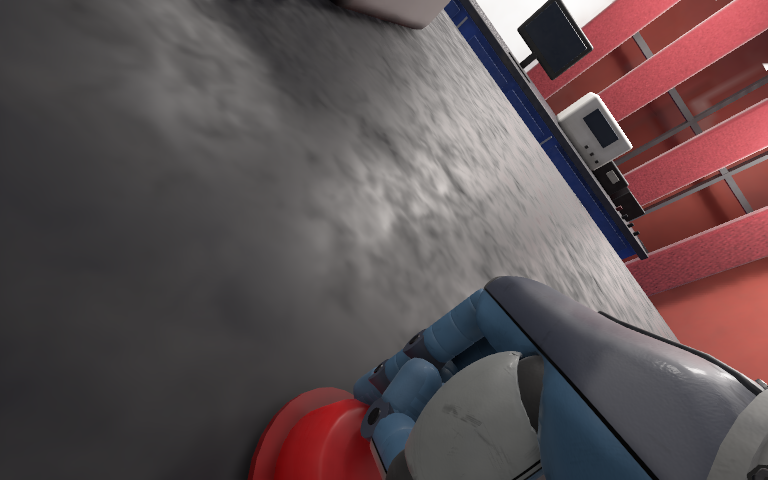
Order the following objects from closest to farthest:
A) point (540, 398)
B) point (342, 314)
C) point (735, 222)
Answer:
point (540, 398) < point (342, 314) < point (735, 222)

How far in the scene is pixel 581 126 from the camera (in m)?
2.895

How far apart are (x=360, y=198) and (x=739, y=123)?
16.403 feet

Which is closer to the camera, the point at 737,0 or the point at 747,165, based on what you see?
the point at 737,0

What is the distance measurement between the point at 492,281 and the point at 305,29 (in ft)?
1.090

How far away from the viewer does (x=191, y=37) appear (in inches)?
8.37

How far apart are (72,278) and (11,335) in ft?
0.072

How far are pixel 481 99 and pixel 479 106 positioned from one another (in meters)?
0.083

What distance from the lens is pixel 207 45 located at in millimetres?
220

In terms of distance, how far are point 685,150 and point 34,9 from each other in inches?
199.09

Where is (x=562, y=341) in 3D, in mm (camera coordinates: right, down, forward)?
(38, 21, 71)

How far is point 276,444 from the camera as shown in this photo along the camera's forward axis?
0.128 m

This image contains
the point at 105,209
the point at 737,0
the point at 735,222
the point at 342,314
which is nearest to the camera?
the point at 105,209

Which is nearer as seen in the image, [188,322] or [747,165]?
[188,322]

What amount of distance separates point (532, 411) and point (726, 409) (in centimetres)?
3.0

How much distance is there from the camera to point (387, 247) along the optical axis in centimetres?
25.2

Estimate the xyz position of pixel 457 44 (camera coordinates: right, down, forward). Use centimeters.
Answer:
(22.6, -60.1, 103.4)

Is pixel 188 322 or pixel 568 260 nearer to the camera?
pixel 188 322

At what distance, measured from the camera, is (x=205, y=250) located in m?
0.152

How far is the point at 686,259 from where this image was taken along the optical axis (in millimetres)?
4147

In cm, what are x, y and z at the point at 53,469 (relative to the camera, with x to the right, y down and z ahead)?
(-9.0, 6.2, 9.2)

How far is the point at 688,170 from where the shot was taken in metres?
3.774

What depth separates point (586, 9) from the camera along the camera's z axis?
3.850 m
